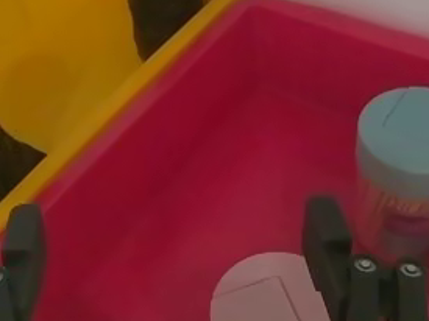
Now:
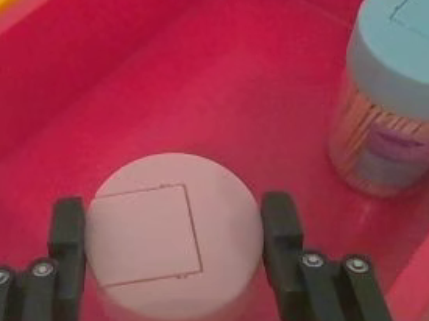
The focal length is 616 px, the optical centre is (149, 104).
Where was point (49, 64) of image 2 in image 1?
[118, 190]
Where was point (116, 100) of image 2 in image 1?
[174, 211]
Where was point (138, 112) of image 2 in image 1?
[193, 220]
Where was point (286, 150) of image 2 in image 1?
hidden
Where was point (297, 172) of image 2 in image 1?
hidden
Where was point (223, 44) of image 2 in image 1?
[256, 152]
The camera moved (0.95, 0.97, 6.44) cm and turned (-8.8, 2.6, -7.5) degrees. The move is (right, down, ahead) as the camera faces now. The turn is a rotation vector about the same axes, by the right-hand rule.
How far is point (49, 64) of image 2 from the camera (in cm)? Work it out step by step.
In image 1: (118, 190)
Lens distortion: small
With the camera's turn undone = (118, 190) rotated by (8.8, -2.6, 7.5) degrees = (86, 89)
Shift in x = 86 − 49 = 37 px
Pixels from centre = 86 − 149 = -63 px
Depth = (focal length × move right − pixels from centre × move ahead) / shift = (616 × 0.95 − (-63) × 6.44) / 37 = (585.2 − (-405.72)) / 37 = 990.92 / 37 = 26.8 cm
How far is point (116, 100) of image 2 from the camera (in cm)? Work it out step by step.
In image 1: (174, 211)
Lens distortion: small
With the camera's turn undone = (174, 211) rotated by (8.8, -2.6, 7.5) degrees = (138, 116)
Shift in x = 138 − 116 = 22 px
Pixels from centre = 138 − 149 = -11 px
Depth = (focal length × move right − pixels from centre × move ahead) / shift = (616 × 0.95 − (-11) × 6.44) / 22 = (585.2 − (-70.84)) / 22 = 656.04 / 22 = 29.8 cm
